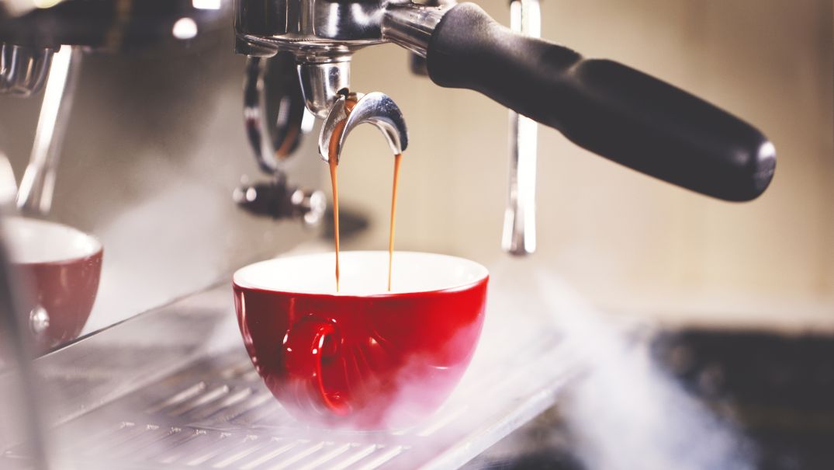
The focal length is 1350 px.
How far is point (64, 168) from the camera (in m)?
0.487
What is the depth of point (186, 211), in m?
0.568
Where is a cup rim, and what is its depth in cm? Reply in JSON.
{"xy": [379, 294], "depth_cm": 46.1}
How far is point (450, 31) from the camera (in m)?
0.429
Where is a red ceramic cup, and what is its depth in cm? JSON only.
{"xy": [361, 334], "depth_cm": 46.1}
